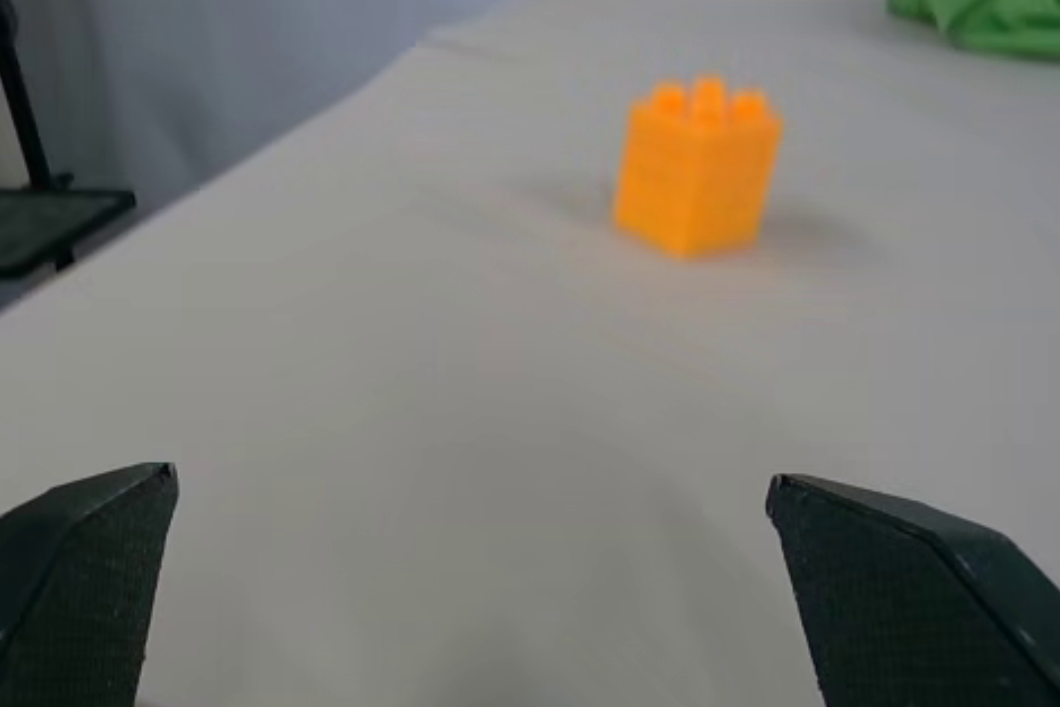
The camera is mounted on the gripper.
Query: How far away does the orange cube at (701, 149) sit from the point where this was shot? A rough figure will do. Tell me briefly.
Result: Somewhere near 0.25 metres.
Query: Looking at the picture, what's the actual width of the orange cube at (701, 149)? A rough figure will do. Tell me briefly.
Result: Something like 0.04 metres.
